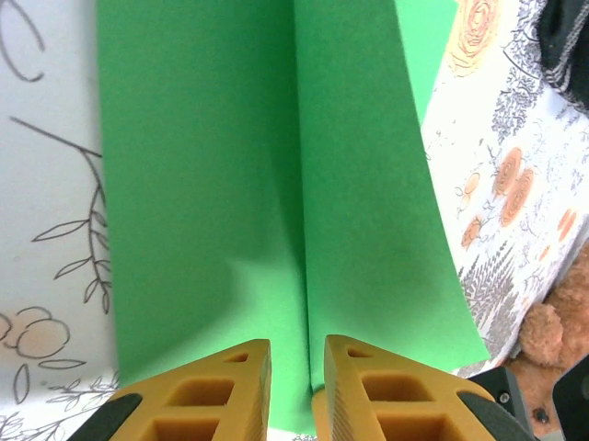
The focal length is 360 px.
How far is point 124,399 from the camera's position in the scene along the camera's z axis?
0.206 feet

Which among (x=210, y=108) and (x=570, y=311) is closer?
(x=210, y=108)

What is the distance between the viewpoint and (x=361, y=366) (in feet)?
0.241

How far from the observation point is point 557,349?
441 mm

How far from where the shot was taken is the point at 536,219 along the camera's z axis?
284mm

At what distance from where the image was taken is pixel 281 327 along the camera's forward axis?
0.400ft

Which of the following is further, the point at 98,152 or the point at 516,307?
the point at 516,307

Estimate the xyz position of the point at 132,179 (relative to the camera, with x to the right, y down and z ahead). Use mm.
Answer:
(-31, -8, 71)

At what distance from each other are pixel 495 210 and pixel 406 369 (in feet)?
0.577

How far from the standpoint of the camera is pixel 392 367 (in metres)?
0.072

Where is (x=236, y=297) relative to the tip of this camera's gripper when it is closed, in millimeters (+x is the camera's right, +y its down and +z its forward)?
(-17, -13, 9)

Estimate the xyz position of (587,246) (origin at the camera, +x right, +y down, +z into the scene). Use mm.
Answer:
(361, 32, 436)

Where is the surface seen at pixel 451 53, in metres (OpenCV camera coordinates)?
(0.054, -0.056, 0.121)

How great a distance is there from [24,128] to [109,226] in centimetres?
2.3

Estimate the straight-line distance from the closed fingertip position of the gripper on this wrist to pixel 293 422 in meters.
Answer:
0.078

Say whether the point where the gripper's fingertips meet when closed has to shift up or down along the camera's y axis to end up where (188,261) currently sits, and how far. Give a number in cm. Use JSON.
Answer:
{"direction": "up", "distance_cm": 2.5}

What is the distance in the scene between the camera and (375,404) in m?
0.060

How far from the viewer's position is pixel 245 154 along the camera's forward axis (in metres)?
0.085

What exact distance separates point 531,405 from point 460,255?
0.372m

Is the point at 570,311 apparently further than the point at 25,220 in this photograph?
Yes

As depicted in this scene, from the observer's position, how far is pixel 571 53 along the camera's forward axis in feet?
0.581

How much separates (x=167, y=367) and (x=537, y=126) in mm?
223

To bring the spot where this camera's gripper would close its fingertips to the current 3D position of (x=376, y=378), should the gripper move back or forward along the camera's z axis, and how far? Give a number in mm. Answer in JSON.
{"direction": "back", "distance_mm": 22}

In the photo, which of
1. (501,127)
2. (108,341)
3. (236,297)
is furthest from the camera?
(501,127)

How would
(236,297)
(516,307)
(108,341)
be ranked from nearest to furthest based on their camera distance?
1. (108,341)
2. (236,297)
3. (516,307)
